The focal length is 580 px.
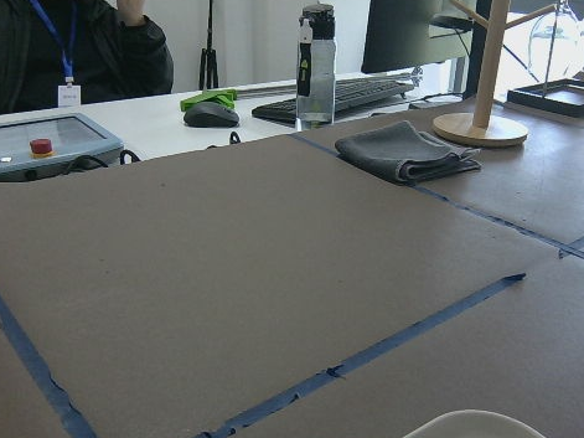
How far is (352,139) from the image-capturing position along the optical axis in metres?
0.685

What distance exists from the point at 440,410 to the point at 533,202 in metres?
0.343

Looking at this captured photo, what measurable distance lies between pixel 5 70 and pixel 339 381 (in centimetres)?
145.5

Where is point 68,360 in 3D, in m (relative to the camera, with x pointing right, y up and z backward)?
(-0.129, -0.082, -0.337)

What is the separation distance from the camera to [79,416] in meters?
0.295

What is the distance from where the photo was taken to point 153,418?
0.294 metres

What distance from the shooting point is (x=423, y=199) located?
575mm

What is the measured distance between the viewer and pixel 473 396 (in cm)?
31.0

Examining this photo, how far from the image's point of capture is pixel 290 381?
0.320m

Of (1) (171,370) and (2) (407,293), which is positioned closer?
(1) (171,370)

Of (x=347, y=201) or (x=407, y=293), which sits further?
(x=347, y=201)

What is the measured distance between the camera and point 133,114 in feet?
4.018

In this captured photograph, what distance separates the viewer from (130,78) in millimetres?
1647

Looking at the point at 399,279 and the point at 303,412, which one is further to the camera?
the point at 399,279

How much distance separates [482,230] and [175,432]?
0.335 metres

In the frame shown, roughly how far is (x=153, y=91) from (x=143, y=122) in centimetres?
53.8

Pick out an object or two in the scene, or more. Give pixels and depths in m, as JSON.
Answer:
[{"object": "white desk", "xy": [179, 132], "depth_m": 1.120}, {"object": "bottle", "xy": [315, 63], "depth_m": 0.998}, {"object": "person", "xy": [46, 37], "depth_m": 1.533}]

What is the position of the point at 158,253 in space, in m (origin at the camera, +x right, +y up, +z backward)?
(-0.105, -0.028, -0.459)
